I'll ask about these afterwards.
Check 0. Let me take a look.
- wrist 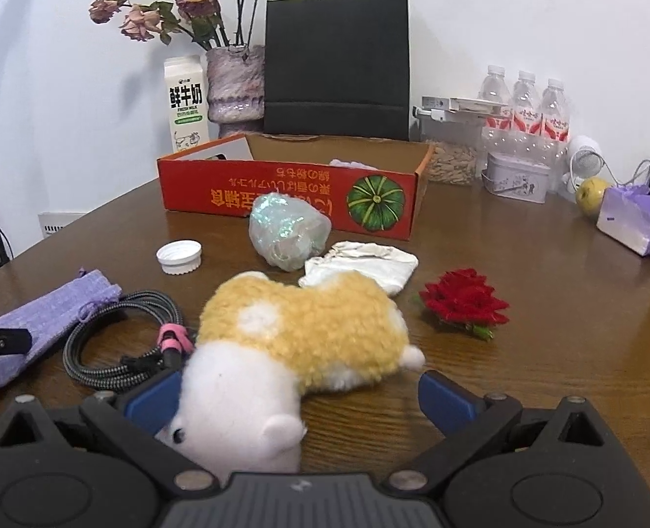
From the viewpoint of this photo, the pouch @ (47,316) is 21.6 cm away.
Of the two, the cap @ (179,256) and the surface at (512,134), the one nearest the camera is the cap @ (179,256).
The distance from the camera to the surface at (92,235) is 39.5 cm.
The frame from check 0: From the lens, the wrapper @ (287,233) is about 27.9 cm away.
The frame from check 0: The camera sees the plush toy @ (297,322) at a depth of 13.9 cm.
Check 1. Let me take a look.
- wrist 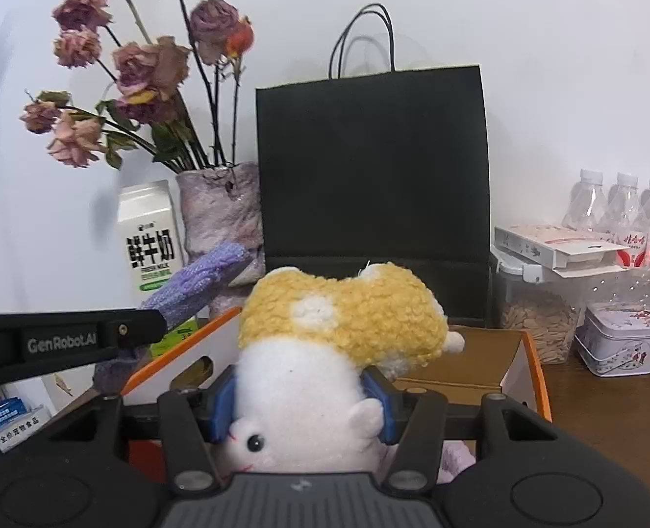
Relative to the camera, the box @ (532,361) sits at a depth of 25.8 cm.
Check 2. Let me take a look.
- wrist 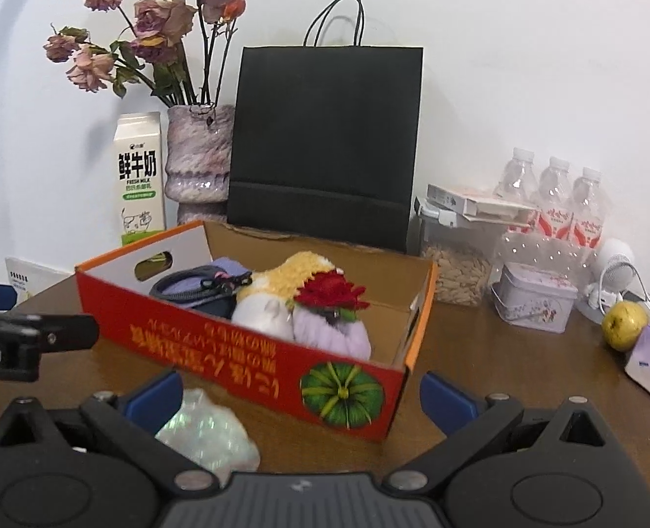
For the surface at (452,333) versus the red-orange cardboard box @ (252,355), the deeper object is the surface at (452,333).
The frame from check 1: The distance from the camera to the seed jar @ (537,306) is 34.5 cm.
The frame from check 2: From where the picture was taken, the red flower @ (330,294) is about 28.7 cm away.
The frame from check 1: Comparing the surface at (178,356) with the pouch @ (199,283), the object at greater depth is the surface at (178,356).
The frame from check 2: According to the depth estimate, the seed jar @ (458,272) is 44.8 cm from the camera.
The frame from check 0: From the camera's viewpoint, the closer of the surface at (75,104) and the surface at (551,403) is the surface at (551,403).
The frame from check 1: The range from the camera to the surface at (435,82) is 31.2 cm.
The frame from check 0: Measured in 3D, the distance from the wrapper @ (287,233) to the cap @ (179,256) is 9.8 cm.
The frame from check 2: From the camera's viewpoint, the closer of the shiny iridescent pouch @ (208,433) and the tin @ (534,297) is the shiny iridescent pouch.
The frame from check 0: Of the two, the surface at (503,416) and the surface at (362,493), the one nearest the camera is the surface at (362,493).
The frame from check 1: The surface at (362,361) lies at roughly 13.6 cm from the camera.
